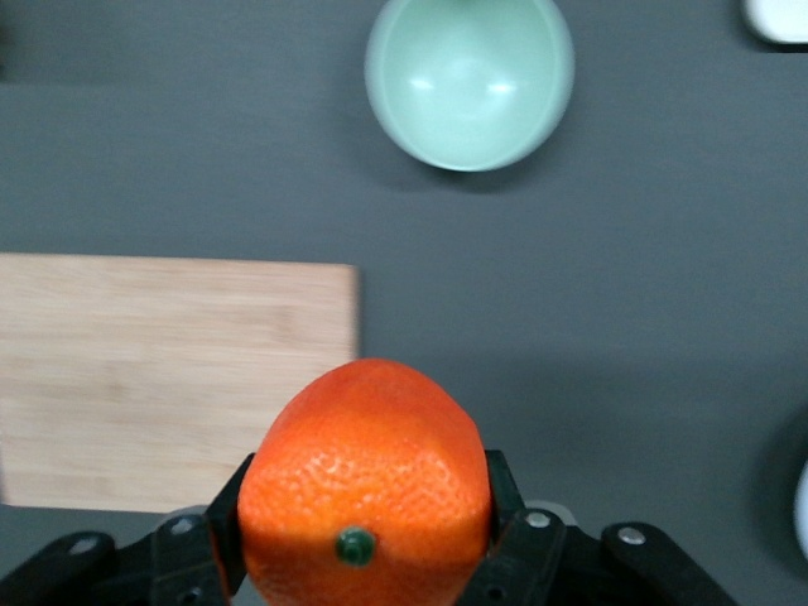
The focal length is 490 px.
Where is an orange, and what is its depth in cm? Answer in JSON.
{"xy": [366, 495], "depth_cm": 11.6}
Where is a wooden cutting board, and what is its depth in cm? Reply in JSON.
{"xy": [149, 371], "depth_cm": 42.7}
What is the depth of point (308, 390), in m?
0.149
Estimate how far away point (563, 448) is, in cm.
44.7
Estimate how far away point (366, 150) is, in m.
0.401
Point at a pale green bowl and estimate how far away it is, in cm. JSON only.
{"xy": [470, 76], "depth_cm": 37.6}
